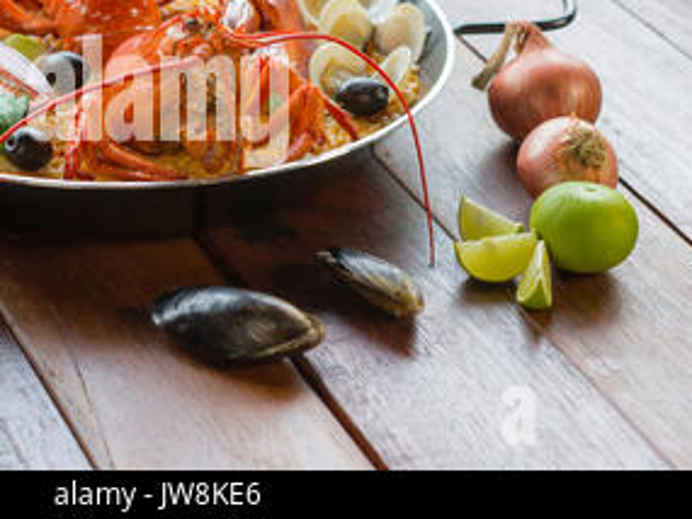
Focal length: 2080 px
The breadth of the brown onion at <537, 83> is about 5 centimetres.
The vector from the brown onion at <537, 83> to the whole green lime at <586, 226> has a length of 11 centimetres.
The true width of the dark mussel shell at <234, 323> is 3 centimetres.
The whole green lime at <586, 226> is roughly 4 centimetres across.
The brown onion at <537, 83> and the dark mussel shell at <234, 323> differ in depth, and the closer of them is the dark mussel shell.
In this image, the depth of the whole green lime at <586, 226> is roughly 84 centimetres.
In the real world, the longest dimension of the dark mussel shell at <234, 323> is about 7 centimetres.
